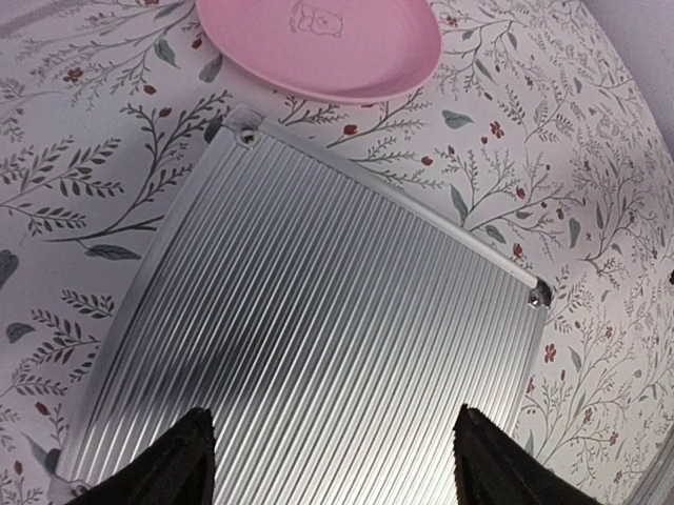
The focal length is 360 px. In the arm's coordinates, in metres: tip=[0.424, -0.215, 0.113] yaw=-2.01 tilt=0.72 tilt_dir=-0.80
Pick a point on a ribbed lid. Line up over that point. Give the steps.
Ribbed lid: pixel (316, 337)
Spot straight below the gripper: (301, 399)
Error right in the picture ≈ 0.006 m
Error up in the picture ≈ 0.026 m
Picture right, in the arm's axes = (cos(yaw), sin(yaw)) = (cos(-2.01), sin(-2.01)) = (-0.425, -0.905)
Picture up, in the arm's axes = (-sin(yaw), cos(yaw)) = (0.905, -0.425)
Move = error right * picture right + error up * picture up = 0.006 * (-0.425, -0.905) + 0.026 * (0.905, -0.425) = (0.021, -0.016) m
Target = tip + move = (0.424, -0.215) + (0.021, -0.016) = (0.445, -0.231) m
Length of the move = sqrt(0.021^2 + (-0.016)^2) = 0.026 m
Lined up already (within 0.02 m)? 0.026 >= 0.02, so no
